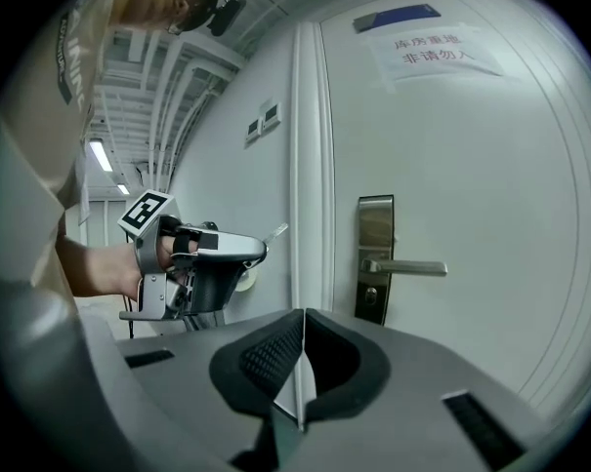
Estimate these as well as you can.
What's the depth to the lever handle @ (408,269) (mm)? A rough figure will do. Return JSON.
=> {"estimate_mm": 185}
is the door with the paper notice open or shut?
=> the door is shut.
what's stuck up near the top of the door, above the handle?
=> a paper sign with chinese writing
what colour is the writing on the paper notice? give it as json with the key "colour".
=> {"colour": "red"}
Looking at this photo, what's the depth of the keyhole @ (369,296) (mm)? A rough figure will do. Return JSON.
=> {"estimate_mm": 275}
